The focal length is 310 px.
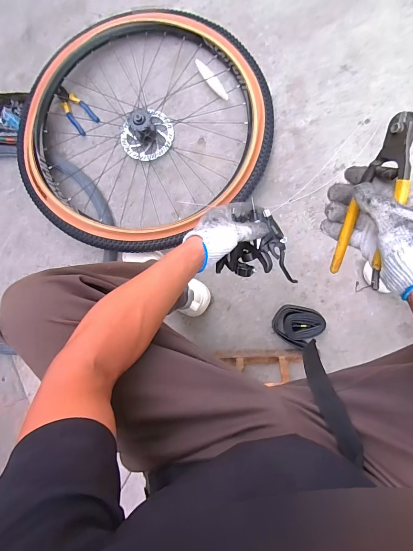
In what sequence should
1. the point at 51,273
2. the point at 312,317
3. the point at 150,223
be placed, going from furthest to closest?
1. the point at 150,223
2. the point at 312,317
3. the point at 51,273

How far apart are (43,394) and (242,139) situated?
0.782m

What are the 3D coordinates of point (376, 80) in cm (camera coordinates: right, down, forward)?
(44.3, -50.6, 79.9)

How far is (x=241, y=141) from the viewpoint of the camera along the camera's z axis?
85.8cm

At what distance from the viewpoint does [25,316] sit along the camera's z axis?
39.0cm

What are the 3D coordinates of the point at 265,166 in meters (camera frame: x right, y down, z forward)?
(0.158, -0.291, 0.823)

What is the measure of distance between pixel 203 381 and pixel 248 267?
0.684ft

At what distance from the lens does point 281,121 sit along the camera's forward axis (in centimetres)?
85.5

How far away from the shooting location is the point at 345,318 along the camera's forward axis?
2.666ft

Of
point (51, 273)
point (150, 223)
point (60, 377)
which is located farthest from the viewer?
point (150, 223)

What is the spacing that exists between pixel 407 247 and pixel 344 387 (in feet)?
0.782

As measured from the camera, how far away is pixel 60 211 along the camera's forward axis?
80.6 cm

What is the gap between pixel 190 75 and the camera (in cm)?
88.8

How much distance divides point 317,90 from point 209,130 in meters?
0.309

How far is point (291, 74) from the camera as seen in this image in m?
0.853

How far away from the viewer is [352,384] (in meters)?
0.447

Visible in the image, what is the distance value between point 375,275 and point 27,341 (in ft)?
1.419

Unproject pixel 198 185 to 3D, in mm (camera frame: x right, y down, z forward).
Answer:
(-22, -254, 878)

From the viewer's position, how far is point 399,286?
1.111 feet

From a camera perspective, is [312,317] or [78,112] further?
[78,112]

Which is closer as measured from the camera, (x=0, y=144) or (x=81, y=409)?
(x=81, y=409)

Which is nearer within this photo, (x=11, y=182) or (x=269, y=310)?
(x=269, y=310)

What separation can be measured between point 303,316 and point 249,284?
16.7 cm
